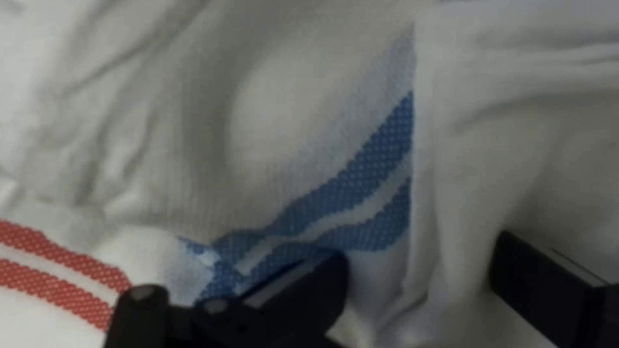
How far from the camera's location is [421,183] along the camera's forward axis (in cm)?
13.2

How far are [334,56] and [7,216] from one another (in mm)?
101

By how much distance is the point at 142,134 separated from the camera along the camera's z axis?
0.13 meters

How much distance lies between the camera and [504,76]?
123 mm

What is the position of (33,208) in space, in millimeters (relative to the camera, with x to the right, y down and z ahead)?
(-77, 10, 135)

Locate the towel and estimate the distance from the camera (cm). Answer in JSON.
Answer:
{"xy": [292, 93], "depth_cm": 12.8}

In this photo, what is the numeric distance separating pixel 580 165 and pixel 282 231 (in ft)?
0.28

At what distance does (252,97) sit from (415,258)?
0.06 m

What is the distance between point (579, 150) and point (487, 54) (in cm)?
3.8

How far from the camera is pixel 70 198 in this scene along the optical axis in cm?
13.1

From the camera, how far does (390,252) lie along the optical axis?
138mm

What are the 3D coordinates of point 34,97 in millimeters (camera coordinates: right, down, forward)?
(-69, -19, 123)

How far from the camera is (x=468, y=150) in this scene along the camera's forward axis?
0.422 ft

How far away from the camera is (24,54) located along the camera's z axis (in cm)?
12.1

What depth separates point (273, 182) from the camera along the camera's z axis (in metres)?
0.13
